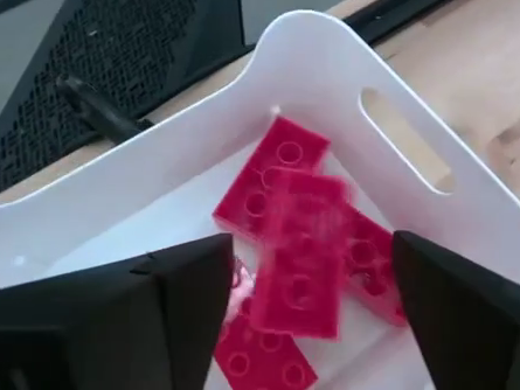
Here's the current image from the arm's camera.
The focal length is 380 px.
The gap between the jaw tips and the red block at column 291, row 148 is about 0.099 m.
